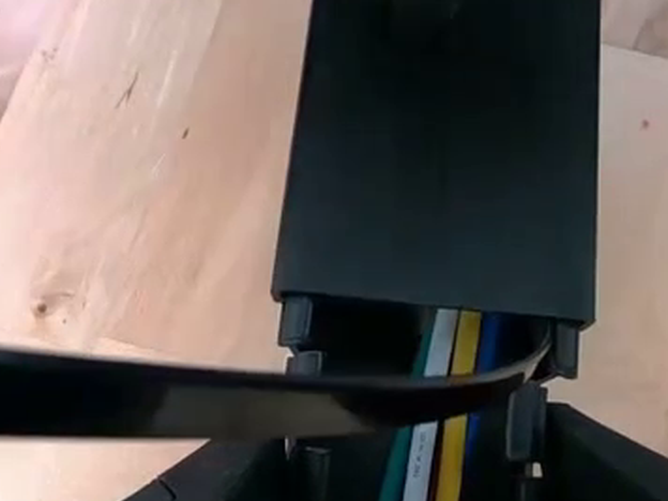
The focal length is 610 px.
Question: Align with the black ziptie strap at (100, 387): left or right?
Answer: left

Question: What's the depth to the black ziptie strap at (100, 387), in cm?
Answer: 4.5

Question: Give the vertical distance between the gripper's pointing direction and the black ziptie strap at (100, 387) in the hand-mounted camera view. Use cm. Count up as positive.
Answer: 3.6

